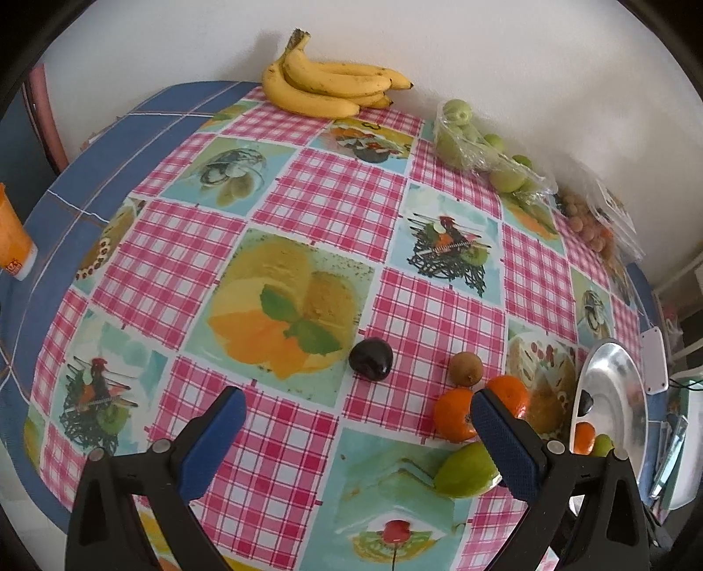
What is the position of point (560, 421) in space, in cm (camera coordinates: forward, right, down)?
(19.4, 20.3, 11.1)

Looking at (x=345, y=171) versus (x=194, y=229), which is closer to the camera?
(x=194, y=229)

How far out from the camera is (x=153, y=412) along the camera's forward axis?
14.0 cm

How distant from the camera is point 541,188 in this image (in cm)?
26.4

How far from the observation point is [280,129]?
0.280 m

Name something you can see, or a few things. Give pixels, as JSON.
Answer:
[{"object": "orange cup", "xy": [11, 246]}]

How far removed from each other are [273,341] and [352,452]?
0.092 metres

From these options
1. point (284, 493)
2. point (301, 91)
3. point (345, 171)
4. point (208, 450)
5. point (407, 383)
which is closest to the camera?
point (208, 450)

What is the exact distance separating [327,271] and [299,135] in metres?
0.203

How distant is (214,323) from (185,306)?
0.030 meters

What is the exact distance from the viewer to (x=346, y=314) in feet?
0.651

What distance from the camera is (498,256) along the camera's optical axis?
10.06 inches

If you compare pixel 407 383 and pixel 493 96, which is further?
pixel 493 96

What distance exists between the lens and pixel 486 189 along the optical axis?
30.1 centimetres

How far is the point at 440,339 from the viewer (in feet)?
0.671

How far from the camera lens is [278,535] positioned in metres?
0.125

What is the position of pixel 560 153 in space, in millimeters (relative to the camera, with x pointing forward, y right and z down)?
(314, 360, -274)

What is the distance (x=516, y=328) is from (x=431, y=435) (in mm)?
131
